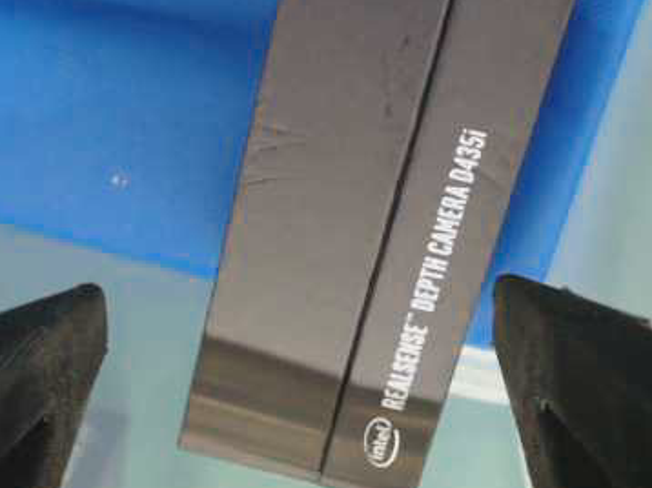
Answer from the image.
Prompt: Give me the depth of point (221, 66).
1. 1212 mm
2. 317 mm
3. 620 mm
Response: 2

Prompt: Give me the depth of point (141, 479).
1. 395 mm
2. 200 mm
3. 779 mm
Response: 1

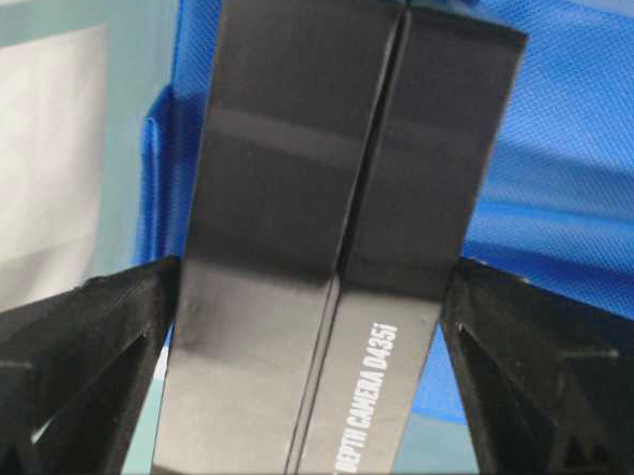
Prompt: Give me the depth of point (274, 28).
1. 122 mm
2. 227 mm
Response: 1

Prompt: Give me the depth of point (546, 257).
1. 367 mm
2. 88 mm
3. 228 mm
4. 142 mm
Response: 3

